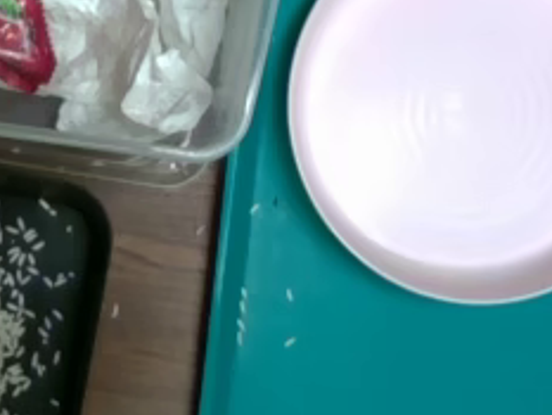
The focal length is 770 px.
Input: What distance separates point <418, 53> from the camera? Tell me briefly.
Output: The distance between the lens and point <418, 53> is 40.7 cm.
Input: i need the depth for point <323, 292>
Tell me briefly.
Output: The camera's distance to point <323, 292> comes out to 39.4 cm.
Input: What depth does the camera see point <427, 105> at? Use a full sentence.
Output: Seen from the camera, point <427, 105> lies at a depth of 40.7 cm.
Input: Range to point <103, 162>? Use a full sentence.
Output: From the viewpoint of this photo, point <103, 162> is 37.3 cm away.
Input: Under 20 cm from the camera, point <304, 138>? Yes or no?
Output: No.
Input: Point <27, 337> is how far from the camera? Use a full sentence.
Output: In this image, the depth of point <27, 337> is roughly 35.9 cm.
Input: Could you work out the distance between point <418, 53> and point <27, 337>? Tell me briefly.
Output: The 3D distance between point <418, 53> and point <27, 337> comes to 23.9 cm.
